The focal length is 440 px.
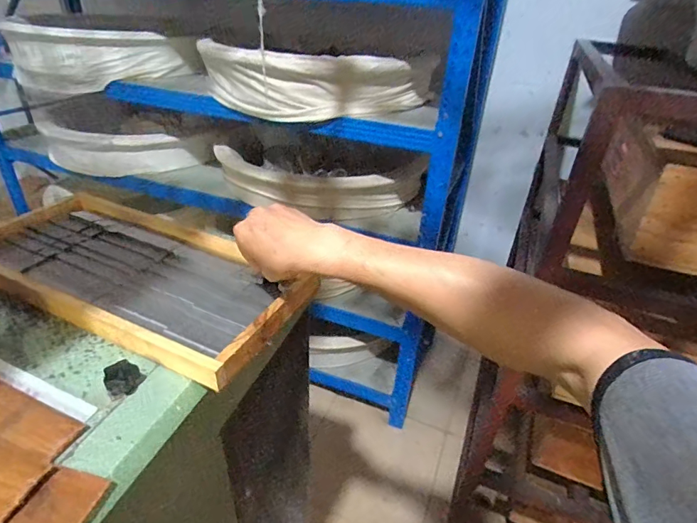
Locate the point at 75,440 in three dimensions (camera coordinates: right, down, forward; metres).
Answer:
(-0.231, 0.152, 0.372)

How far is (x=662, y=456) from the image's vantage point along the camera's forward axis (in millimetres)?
248

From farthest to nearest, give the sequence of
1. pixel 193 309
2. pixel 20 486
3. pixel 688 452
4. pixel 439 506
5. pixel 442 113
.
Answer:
1. pixel 439 506
2. pixel 442 113
3. pixel 193 309
4. pixel 20 486
5. pixel 688 452

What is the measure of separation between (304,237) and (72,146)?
1.712 m

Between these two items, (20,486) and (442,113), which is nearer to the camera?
(20,486)

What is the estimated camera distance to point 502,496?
148.9cm

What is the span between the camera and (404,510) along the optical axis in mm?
1566

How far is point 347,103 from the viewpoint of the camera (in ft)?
4.366

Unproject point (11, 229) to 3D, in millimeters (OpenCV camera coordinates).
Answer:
(-480, -45, 625)

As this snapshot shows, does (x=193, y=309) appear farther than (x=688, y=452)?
Yes

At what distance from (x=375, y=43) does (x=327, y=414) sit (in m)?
1.555

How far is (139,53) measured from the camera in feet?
5.336

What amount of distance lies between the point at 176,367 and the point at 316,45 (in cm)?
161.1

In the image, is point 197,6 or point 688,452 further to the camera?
point 197,6

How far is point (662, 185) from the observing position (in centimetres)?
78.3

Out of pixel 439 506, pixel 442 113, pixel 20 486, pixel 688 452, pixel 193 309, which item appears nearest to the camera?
pixel 688 452

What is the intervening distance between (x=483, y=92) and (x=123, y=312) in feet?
5.451

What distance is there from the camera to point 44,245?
1.968 ft

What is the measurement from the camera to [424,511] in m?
1.562

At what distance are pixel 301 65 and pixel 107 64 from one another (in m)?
0.815

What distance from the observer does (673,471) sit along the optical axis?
24.2 cm

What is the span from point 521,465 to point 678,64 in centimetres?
129.3

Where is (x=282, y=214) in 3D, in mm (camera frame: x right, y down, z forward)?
(-70, -50, 470)
